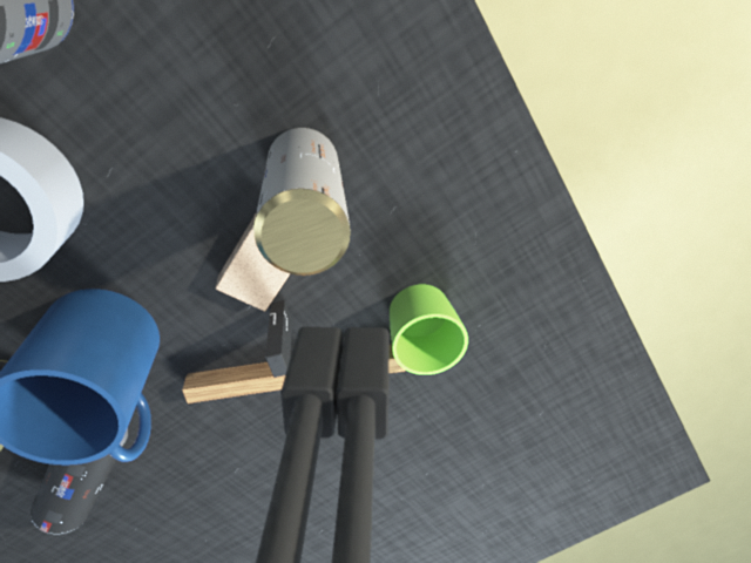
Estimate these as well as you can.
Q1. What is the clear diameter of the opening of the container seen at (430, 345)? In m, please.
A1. 0.059 meters

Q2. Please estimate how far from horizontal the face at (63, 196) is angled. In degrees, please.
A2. 90 degrees

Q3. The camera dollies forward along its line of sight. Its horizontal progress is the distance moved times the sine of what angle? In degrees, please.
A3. 32 degrees

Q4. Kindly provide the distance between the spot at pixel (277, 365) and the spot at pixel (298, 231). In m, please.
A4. 0.155 meters

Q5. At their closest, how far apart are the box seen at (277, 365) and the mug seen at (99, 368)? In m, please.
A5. 0.103 meters

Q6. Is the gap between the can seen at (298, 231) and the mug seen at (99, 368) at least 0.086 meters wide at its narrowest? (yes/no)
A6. yes

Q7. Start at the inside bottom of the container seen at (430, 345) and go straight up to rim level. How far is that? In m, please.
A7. 0.047 meters

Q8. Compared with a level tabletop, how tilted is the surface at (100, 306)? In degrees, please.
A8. 90 degrees

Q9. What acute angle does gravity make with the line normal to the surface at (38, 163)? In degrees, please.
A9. 90 degrees

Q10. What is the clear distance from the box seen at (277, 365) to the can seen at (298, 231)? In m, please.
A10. 0.102 meters

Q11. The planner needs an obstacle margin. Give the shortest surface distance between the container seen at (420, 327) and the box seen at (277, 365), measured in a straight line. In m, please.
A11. 0.086 meters

